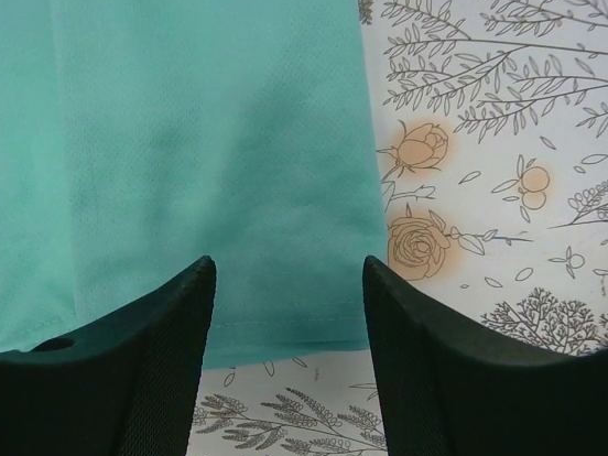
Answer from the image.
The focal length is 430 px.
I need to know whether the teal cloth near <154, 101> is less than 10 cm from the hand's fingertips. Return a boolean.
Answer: True
